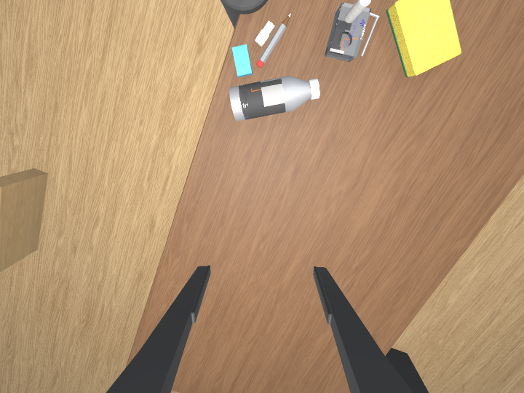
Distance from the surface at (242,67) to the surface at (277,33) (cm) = 7.3
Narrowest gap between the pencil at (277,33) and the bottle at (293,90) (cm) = 2.5
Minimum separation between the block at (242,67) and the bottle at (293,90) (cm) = 1.6
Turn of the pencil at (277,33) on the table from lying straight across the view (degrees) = 56
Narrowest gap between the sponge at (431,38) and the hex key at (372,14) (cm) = 1.1
